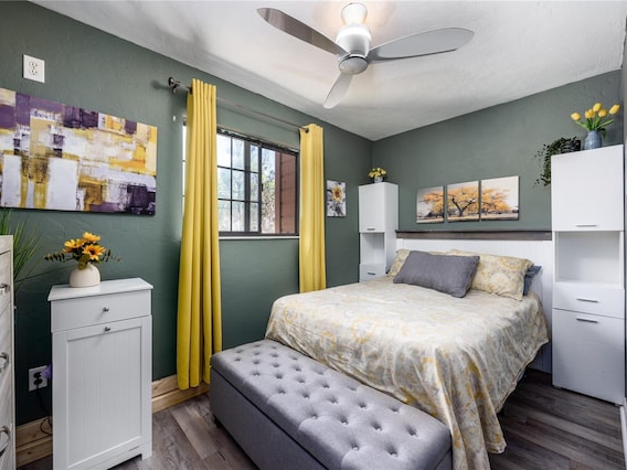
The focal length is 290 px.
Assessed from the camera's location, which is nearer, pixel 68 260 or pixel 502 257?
pixel 68 260

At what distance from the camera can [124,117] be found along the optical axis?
2.03 m

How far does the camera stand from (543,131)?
2742 mm

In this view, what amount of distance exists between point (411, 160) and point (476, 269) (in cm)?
172

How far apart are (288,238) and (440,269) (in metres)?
1.52

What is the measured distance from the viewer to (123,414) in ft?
5.12

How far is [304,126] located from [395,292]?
202 centimetres

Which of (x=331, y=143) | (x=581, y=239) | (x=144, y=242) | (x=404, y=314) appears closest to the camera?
(x=404, y=314)

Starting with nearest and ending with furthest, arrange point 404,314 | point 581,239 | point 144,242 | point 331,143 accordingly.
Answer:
point 404,314 < point 144,242 < point 581,239 < point 331,143

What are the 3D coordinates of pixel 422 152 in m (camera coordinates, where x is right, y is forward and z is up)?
(1.37, 3.64, 1.03)

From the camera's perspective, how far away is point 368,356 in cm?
157

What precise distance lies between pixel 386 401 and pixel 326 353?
0.48m

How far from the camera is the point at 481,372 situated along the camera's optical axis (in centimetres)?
143

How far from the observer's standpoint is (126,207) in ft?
6.63

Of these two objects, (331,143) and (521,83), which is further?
(331,143)

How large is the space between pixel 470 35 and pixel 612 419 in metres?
2.58

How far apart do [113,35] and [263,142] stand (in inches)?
53.4

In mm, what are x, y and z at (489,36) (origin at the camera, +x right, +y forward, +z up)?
(1220, 2008, 1373)

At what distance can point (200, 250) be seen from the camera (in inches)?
90.1

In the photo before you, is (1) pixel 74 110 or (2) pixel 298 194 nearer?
(1) pixel 74 110

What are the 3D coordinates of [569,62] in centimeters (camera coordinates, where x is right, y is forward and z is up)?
(202, 229, 137)

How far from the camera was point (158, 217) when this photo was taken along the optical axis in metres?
2.19

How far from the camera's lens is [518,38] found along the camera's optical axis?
6.61 feet
